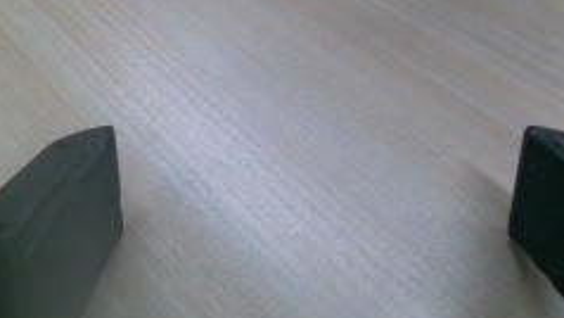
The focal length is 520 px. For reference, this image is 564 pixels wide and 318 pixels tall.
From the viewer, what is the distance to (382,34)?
0.13 metres

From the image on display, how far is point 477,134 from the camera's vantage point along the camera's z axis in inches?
4.50

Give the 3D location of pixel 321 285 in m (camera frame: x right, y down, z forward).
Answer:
(0.007, 0.024, 0.100)

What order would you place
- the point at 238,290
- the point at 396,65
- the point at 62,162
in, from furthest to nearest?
1. the point at 396,65
2. the point at 238,290
3. the point at 62,162

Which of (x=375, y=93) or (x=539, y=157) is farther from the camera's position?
(x=375, y=93)

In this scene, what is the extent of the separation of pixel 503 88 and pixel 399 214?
0.134ft

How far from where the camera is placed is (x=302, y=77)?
120 mm

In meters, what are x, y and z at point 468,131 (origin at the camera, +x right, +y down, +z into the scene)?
(0.041, -0.006, 0.115)

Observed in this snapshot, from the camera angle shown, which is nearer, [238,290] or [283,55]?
[238,290]

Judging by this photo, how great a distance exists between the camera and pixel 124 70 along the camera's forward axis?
12.1 centimetres

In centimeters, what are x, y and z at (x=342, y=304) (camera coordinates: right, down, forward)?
(1.1, 2.7, 9.9)

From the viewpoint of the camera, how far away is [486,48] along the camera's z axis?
124 mm

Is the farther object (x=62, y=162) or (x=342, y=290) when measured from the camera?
(x=342, y=290)

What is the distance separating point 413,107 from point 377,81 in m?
0.01

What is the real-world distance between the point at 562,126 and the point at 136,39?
3.99 inches

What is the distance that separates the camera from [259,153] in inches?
4.41

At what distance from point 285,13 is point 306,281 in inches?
2.62

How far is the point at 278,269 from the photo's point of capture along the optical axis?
102 mm

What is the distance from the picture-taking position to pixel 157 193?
108mm

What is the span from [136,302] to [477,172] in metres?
0.07

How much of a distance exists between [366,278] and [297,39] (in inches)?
2.32

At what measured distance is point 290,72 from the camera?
0.397 ft

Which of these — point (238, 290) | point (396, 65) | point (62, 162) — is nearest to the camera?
point (62, 162)
